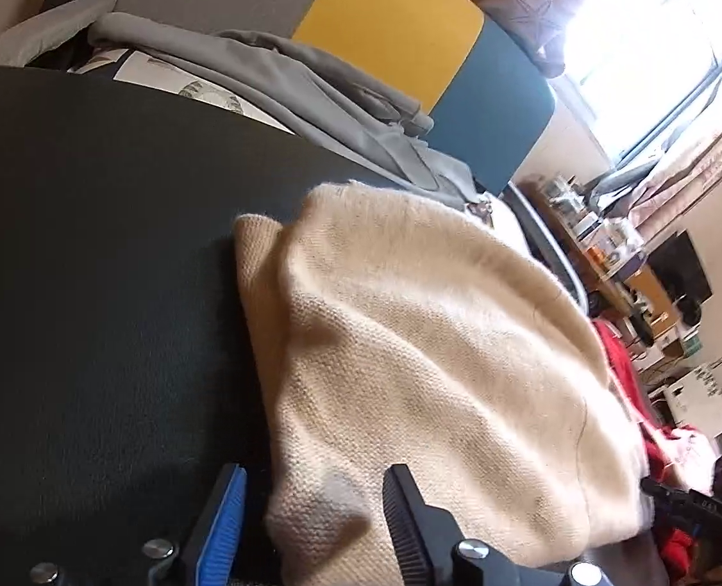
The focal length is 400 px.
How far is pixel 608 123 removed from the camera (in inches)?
56.99

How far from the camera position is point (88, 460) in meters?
0.10

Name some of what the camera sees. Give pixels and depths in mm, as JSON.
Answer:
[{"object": "cream knitted sweater", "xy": [438, 370], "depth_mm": 179}, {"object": "grey garment", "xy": [310, 82], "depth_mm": 662}, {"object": "black leather table", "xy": [2, 306], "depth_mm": 113}]

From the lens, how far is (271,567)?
11.7cm

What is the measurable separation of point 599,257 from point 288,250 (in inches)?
65.06

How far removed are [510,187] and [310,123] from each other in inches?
30.25

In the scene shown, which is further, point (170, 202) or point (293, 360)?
point (170, 202)

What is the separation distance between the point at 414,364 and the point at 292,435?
0.07m

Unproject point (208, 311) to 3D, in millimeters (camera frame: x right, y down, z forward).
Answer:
(-72, 7, 178)

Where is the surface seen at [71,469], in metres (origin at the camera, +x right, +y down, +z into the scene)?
(-0.098, 0.056, 0.097)

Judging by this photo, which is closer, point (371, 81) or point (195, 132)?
point (195, 132)

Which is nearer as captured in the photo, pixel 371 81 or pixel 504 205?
pixel 371 81

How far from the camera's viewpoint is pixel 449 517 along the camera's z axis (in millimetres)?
85

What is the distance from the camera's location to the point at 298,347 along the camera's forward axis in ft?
0.51

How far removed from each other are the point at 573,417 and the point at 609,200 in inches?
69.15

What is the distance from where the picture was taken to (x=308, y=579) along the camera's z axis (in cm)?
10.3

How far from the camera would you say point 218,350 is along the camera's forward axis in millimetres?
167

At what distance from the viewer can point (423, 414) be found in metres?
0.16
